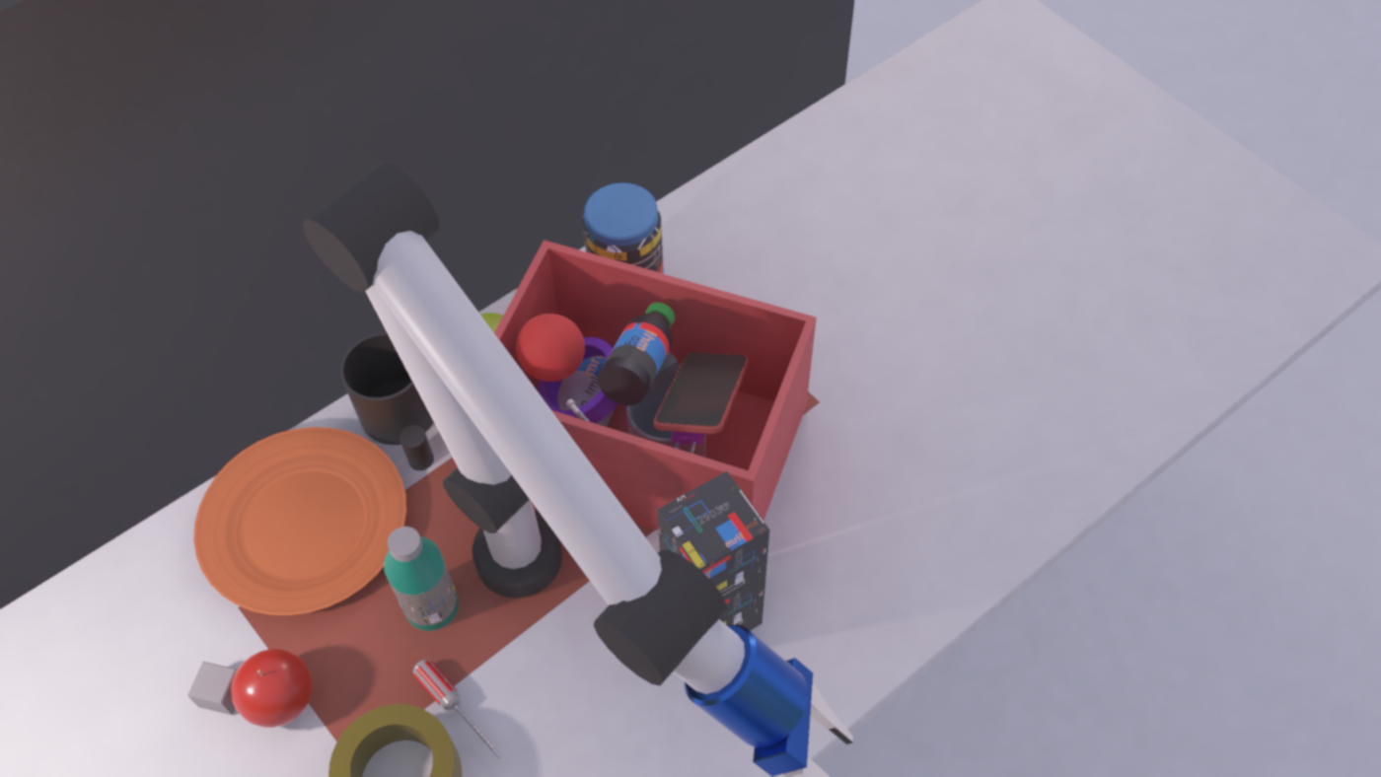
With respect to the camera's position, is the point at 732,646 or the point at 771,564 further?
the point at 771,564

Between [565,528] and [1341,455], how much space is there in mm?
1962

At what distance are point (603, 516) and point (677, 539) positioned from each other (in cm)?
20.4

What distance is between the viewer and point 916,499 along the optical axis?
1428 mm

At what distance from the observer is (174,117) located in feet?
4.850

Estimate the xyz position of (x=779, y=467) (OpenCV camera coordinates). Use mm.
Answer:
(95, 84, 1417)

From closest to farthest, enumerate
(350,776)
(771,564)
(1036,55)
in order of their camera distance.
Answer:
(350,776) < (771,564) < (1036,55)

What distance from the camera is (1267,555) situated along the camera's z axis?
235.3cm

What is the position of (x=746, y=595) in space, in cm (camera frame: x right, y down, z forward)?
(5.3, 19.6, 126.5)

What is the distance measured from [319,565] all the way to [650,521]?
348 mm

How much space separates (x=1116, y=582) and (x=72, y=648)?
1.682 metres

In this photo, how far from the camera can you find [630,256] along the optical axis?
1455 millimetres

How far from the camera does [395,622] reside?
1.360 m

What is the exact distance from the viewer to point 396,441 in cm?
146.6

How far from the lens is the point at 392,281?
987 millimetres

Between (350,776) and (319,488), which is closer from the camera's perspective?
(350,776)

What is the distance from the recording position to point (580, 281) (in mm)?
1433
